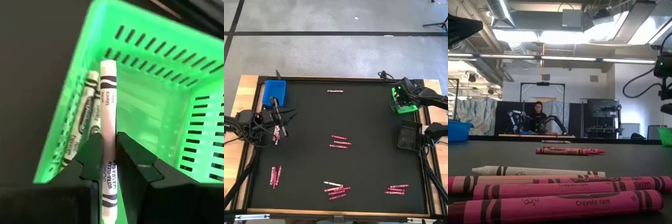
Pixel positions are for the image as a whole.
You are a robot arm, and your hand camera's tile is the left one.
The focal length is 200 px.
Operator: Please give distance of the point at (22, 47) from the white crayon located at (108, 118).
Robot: Best guess: 92 millimeters.
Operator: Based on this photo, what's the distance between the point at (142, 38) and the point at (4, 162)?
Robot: approx 126 millimeters
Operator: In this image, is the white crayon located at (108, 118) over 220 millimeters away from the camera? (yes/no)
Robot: no
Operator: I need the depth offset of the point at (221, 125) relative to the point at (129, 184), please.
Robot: The gap is 68 millimeters.
